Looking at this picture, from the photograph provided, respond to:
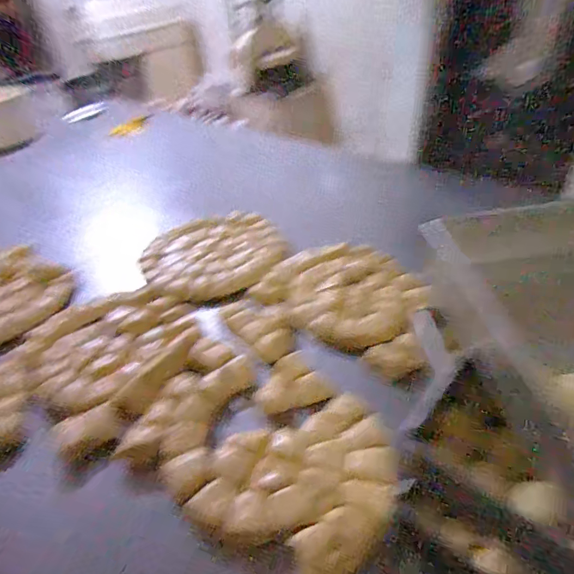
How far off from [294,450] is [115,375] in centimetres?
28.8

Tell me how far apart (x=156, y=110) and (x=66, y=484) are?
1.969 metres

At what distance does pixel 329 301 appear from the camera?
0.678 metres

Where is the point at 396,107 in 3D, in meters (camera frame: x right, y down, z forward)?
(0.525, -0.866, 1.926)

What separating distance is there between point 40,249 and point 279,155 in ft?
4.669

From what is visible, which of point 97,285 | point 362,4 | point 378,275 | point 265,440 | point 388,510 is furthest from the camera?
point 362,4

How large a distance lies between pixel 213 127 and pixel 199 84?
0.786 feet

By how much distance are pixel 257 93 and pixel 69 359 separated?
2.146m

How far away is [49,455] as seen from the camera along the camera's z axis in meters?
0.504

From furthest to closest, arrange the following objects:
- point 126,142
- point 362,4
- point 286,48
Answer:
point 286,48 > point 362,4 > point 126,142

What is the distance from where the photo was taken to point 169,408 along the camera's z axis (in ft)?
1.765

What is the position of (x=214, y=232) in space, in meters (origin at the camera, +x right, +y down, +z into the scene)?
(-0.155, -0.115, 0.851)

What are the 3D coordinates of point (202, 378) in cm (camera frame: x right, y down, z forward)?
(-12.0, 13.1, 57.0)

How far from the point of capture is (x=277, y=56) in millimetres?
2144

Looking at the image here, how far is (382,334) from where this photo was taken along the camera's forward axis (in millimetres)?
609

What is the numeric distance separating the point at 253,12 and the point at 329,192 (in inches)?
40.47

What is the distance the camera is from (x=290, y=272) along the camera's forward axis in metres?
0.731

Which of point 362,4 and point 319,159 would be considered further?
point 319,159

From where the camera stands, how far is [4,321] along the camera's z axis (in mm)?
764

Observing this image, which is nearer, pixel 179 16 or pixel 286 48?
pixel 179 16

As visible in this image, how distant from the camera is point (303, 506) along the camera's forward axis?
42.4 centimetres

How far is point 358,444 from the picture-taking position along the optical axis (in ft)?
1.546

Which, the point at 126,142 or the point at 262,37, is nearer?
the point at 126,142
